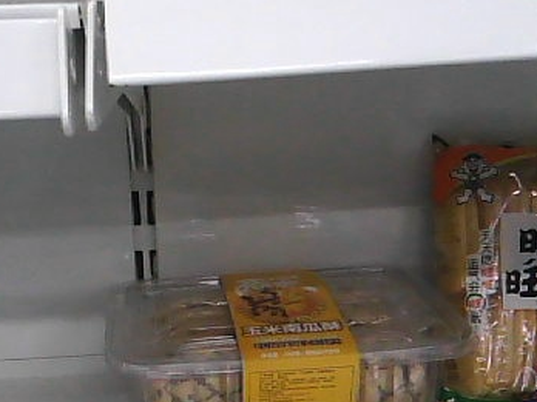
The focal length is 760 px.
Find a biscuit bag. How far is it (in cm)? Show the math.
Location: (513, 205)
Edge pixels: (520, 395), (522, 149)
Apparent span = √((522 − 520)² + (395 − 149)²) = 246 px
Physical span ≈ 18.0 cm
Depth = focal length × physical span / apparent span = 760 × 18.0 / 246 = 55.6 cm
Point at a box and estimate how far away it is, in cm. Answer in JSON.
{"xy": [168, 328], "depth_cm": 51.8}
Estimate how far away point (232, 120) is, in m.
0.574
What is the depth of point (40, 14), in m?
0.220
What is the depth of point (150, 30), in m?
0.206
